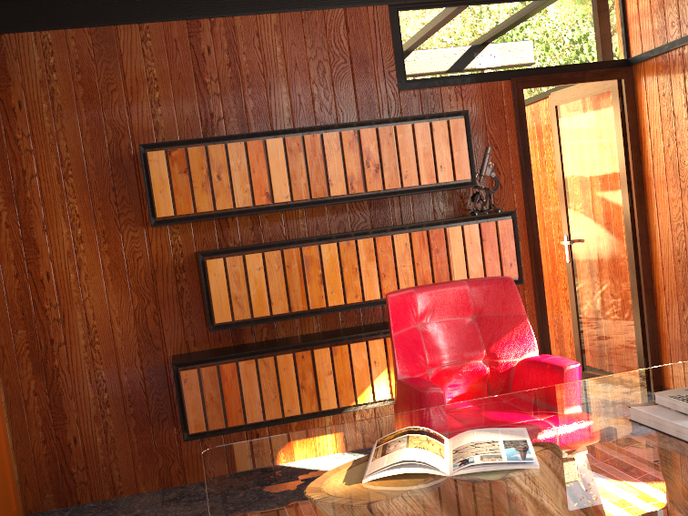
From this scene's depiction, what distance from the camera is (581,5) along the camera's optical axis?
15.2ft

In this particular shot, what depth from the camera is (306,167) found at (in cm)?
401

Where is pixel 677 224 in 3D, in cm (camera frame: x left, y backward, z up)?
(-183, -443, 18)

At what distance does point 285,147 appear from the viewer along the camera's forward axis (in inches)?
157

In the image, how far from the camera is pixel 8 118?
13.1 feet

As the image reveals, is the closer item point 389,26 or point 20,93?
point 20,93

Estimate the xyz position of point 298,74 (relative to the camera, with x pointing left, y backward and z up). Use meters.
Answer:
(0.24, -4.28, 0.96)

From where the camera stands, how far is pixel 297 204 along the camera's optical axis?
4.00 m

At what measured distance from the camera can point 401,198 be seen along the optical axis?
4.41 metres

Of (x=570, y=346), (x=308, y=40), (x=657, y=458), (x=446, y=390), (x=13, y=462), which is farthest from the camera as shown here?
(x=570, y=346)

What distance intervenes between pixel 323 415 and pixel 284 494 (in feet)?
7.00

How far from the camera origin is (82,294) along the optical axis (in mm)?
4080

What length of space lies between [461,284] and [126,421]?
193 cm

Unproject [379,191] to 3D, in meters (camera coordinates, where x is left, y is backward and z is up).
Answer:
(-0.18, -4.09, 0.33)

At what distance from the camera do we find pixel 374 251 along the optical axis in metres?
4.06

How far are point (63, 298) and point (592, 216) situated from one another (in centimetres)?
319

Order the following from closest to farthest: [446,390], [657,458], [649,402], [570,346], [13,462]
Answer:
[657,458]
[649,402]
[446,390]
[13,462]
[570,346]

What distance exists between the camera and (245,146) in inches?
155

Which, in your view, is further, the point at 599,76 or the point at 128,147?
the point at 599,76

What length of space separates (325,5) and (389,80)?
52 centimetres

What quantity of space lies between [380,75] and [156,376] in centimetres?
198

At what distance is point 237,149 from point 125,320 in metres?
1.06

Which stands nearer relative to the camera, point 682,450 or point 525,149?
point 682,450
